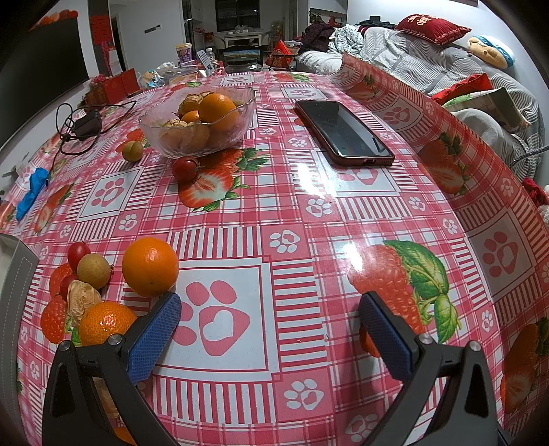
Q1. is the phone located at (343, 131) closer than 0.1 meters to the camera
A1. No

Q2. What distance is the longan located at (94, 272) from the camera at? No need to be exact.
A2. 10 centimeters

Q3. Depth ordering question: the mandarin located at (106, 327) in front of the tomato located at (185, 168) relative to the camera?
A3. Yes

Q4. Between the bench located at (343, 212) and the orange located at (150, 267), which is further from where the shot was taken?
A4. The bench

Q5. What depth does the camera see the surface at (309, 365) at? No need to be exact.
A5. 9 centimeters

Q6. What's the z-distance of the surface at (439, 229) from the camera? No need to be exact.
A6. 14 centimeters

